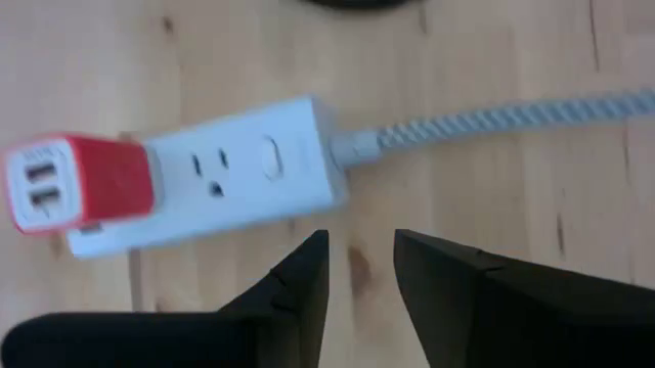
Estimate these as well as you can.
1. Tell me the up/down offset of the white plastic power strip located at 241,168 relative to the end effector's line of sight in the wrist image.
up by 0.6 inches
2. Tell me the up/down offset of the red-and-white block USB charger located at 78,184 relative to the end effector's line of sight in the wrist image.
up by 0.7 inches
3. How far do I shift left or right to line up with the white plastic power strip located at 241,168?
left by 1.9 inches
